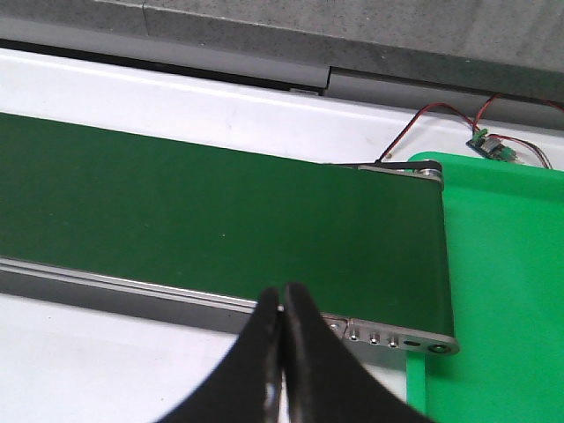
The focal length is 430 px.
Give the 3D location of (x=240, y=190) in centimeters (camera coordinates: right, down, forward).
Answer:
(-3.4, -0.9, 38.0)

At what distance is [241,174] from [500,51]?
1.100 feet

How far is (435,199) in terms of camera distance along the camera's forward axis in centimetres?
38.7

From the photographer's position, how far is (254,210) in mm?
369

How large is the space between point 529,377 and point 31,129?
0.486 m

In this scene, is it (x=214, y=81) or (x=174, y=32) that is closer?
(x=174, y=32)

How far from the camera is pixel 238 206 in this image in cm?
36.9

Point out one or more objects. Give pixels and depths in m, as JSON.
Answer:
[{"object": "bright green tray", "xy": [502, 281], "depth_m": 0.415}, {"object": "small wired circuit board", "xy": [489, 146], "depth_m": 0.516}]

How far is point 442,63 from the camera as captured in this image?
0.492 m

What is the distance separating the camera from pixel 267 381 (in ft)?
0.235

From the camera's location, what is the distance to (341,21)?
0.511 m

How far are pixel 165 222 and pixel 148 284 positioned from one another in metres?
0.054

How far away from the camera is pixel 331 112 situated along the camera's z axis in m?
0.552

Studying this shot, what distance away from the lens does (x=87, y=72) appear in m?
0.567

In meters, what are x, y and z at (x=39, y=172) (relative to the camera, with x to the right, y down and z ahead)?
(-0.206, -0.025, 0.376)

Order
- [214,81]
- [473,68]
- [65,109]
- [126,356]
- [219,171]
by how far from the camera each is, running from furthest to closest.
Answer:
[214,81], [65,109], [473,68], [219,171], [126,356]

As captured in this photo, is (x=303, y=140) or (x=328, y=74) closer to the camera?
(x=303, y=140)

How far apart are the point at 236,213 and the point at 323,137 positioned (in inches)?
7.98
